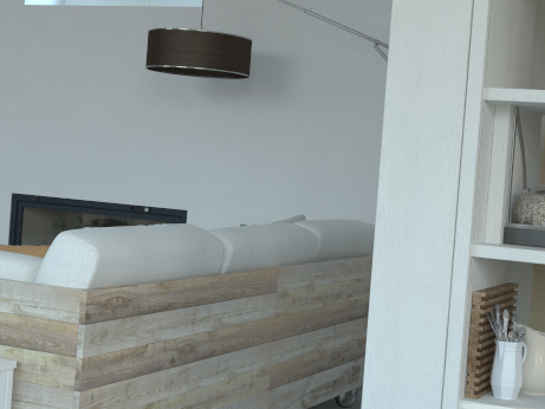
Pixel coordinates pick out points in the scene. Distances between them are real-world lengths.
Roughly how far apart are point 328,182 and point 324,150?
15 centimetres

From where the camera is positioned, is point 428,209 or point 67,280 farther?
point 67,280

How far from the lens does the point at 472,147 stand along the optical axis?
2.24 m

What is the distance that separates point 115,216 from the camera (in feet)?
18.2

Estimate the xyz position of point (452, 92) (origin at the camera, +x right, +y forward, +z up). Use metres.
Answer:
(0.39, 2.27, 0.24)

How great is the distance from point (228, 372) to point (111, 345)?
2.25 ft

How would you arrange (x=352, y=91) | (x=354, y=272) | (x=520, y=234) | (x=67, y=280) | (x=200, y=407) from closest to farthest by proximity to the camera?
(x=520, y=234), (x=67, y=280), (x=200, y=407), (x=354, y=272), (x=352, y=91)

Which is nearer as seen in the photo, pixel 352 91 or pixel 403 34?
pixel 403 34

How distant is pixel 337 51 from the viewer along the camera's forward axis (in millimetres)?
4950

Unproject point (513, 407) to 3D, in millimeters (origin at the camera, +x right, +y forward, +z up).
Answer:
(517, 2217, -435)

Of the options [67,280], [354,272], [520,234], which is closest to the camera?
[520,234]

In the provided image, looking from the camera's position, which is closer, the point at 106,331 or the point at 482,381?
the point at 482,381

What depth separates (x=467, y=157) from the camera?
225 centimetres

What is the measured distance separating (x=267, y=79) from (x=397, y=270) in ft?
9.55

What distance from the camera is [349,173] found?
4.92 m

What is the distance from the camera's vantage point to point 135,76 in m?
5.47

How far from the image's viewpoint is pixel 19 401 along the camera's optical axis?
292 centimetres

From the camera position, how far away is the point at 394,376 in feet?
7.64

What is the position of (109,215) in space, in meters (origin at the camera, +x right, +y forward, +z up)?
(-0.84, 5.56, -0.06)

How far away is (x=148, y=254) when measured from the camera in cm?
306

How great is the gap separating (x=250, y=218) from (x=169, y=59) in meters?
0.95

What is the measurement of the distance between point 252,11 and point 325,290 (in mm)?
1654

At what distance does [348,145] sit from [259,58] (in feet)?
2.11
